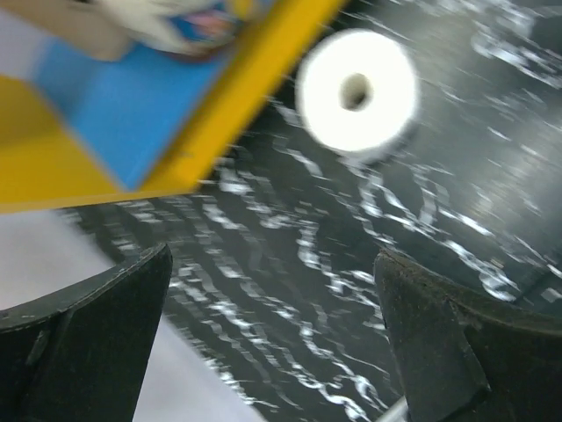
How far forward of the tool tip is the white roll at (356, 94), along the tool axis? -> 22.6 centimeters
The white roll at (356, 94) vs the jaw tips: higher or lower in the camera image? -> Higher
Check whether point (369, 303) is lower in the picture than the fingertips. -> Yes
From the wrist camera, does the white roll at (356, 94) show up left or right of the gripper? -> Right
